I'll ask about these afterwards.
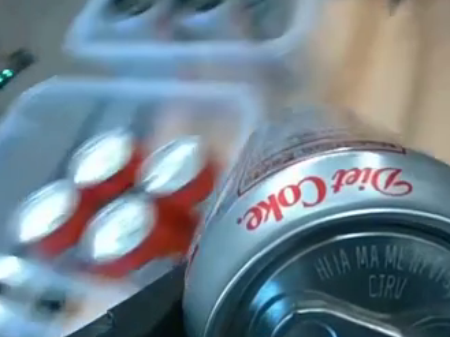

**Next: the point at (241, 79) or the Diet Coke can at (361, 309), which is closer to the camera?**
the Diet Coke can at (361, 309)

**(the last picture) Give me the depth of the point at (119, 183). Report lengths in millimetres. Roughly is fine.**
I'd say 397 millimetres.

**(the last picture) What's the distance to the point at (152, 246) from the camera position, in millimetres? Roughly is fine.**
354 millimetres, roughly.

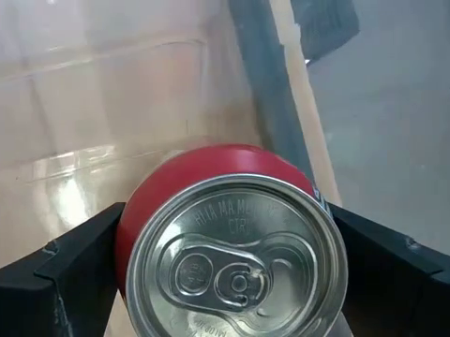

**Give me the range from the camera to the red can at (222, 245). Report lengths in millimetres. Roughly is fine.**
It's 78 millimetres away.

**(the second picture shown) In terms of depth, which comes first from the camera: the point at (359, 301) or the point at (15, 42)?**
The point at (359, 301), I think.

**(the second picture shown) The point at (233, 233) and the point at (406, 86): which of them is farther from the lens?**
The point at (406, 86), I'd say.

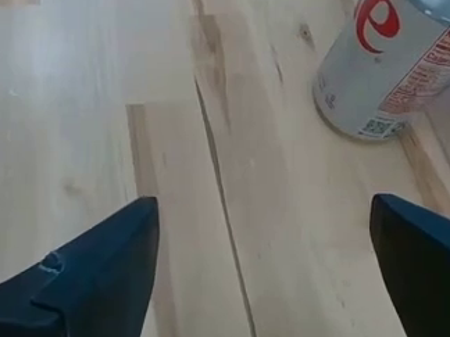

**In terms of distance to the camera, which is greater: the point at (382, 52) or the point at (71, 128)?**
Looks like the point at (71, 128).

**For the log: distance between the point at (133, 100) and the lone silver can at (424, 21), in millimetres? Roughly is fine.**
My estimate is 162 millimetres.

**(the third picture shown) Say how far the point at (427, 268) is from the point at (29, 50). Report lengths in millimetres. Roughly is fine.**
256 millimetres or so.

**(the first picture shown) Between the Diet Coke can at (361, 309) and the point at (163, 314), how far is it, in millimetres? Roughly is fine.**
33 millimetres

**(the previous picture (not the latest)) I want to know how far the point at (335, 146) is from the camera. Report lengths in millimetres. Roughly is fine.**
I'd say 228 millimetres.

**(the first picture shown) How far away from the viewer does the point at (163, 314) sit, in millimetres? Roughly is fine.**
Maybe 77 millimetres.

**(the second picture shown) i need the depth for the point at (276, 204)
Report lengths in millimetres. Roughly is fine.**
I'd estimate 79 millimetres.

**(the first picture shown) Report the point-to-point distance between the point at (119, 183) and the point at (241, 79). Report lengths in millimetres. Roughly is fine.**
approx 139 millimetres

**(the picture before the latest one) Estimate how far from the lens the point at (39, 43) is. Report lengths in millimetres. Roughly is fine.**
Estimated at 192 millimetres.

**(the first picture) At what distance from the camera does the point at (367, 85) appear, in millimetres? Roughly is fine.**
About 507 millimetres from the camera.

